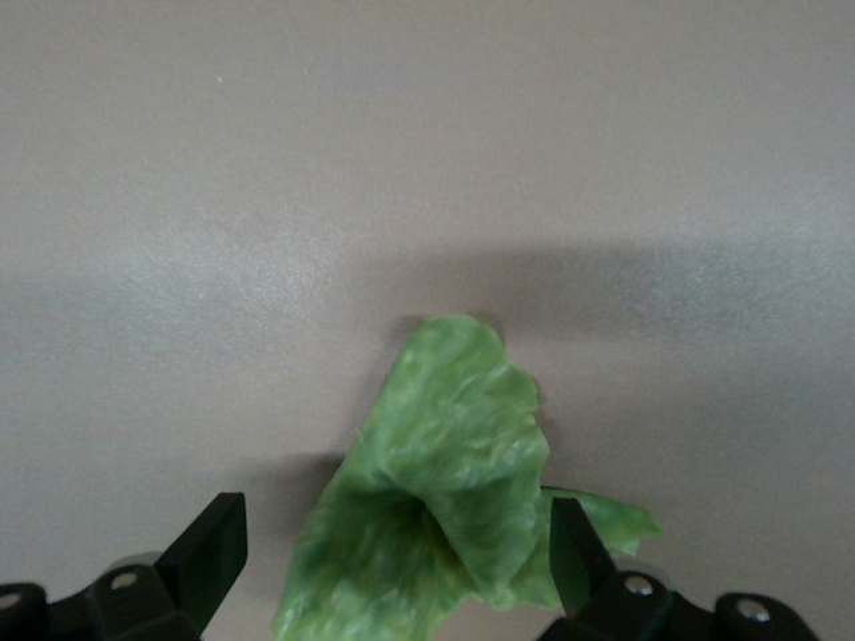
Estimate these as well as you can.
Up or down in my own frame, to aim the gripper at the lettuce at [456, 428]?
up

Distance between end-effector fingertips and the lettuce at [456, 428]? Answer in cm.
roughly 3.5 cm

